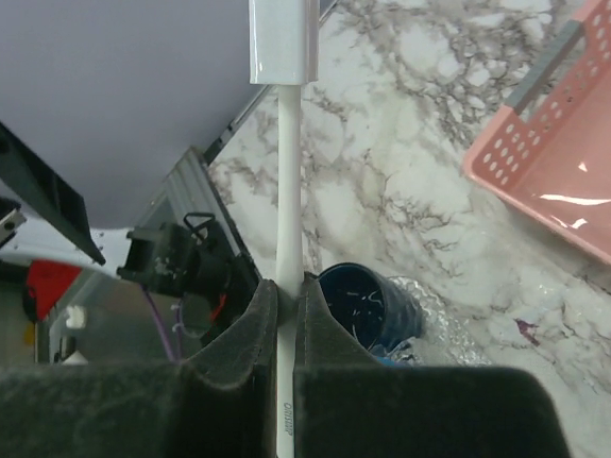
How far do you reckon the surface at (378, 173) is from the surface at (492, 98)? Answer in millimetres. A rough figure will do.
145mm
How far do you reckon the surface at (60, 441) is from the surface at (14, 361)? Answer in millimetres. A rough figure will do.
3158mm
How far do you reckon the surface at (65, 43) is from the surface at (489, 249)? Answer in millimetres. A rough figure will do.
609mm
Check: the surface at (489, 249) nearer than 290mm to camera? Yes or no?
No
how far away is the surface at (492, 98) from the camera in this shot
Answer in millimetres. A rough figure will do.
433mm
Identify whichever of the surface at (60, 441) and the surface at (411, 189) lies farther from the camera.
The surface at (411, 189)
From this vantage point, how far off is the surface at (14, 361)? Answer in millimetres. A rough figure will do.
2532mm
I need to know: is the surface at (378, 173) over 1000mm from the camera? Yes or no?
No
